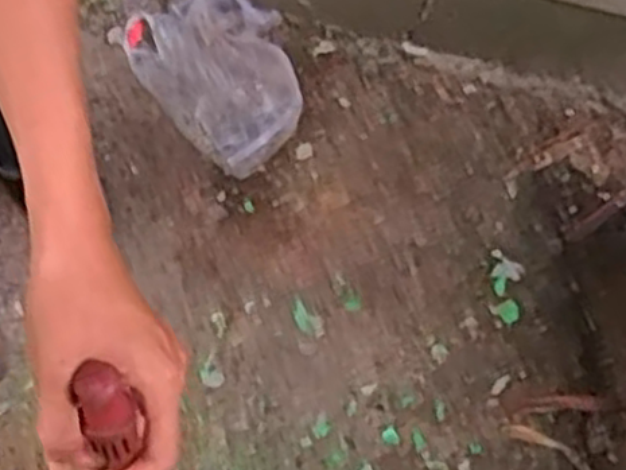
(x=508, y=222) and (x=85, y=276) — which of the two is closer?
(x=85, y=276)

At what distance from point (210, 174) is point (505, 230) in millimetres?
409

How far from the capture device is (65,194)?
43.8cm

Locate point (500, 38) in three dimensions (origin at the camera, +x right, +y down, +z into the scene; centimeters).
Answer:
(23.6, -25.1, 124.0)

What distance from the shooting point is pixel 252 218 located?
1313 mm

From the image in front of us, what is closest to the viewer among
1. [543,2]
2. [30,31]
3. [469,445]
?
[30,31]

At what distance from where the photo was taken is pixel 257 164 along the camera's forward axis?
1317 mm

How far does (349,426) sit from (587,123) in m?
0.525

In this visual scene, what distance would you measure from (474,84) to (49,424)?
1012 mm

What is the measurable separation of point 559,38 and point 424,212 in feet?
0.935

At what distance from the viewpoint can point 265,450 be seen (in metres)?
1.261

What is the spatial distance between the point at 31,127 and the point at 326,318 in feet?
2.894

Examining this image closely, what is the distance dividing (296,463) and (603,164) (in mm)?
580

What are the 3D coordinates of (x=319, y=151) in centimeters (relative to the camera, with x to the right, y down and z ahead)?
(0.7, -11.6, 132.3)

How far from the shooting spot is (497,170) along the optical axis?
133.7cm

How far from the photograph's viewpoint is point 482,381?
1287 mm

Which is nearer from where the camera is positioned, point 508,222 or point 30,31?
point 30,31

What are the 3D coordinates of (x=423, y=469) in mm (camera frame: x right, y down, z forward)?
(140, 303, 1261)

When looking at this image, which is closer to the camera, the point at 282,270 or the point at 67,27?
the point at 67,27

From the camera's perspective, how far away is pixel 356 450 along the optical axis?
4.160ft

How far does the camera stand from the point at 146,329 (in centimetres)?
44.9

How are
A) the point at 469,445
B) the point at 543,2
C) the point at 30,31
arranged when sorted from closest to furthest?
1. the point at 30,31
2. the point at 543,2
3. the point at 469,445

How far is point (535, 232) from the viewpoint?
1323 mm
